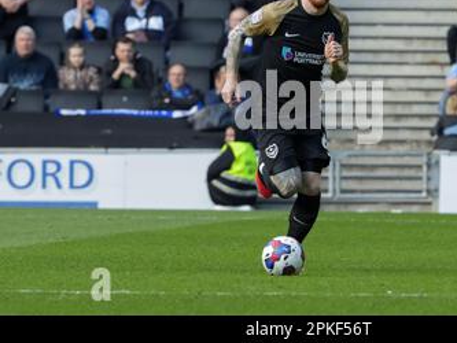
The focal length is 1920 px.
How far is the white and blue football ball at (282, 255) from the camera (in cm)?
1359.4
